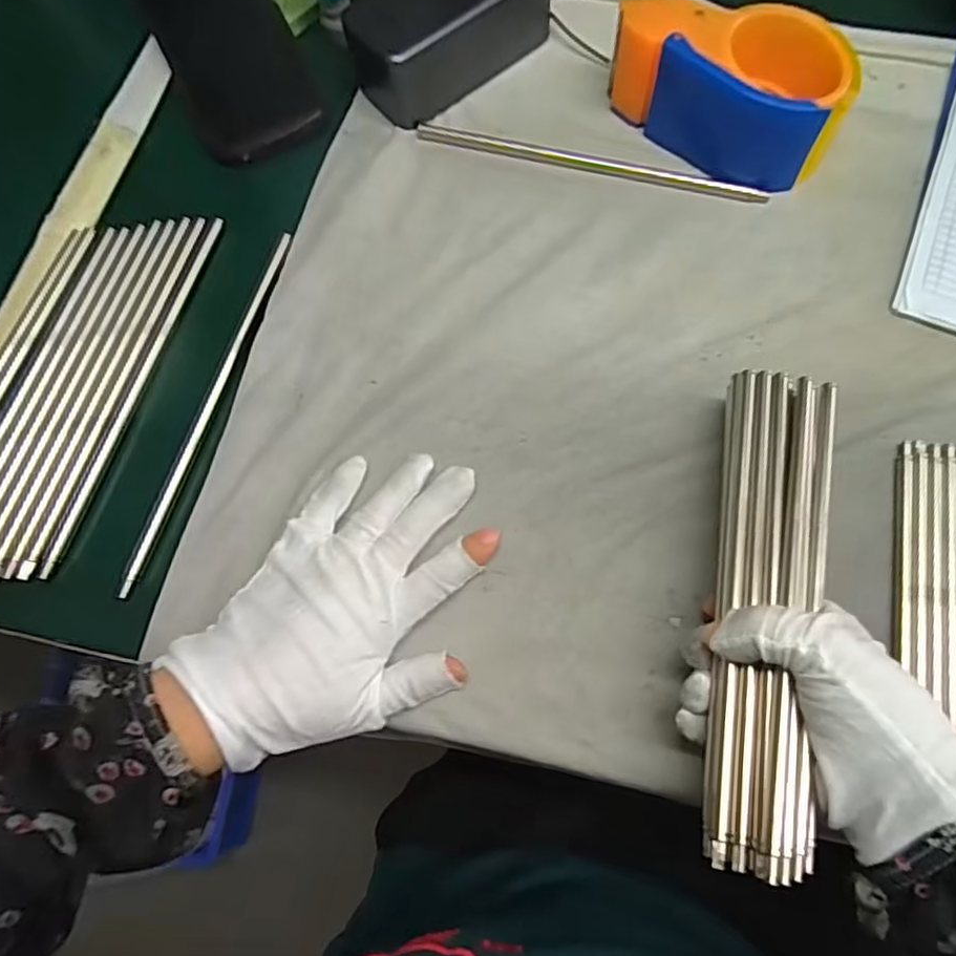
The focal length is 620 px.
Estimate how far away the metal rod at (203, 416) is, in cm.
34.7
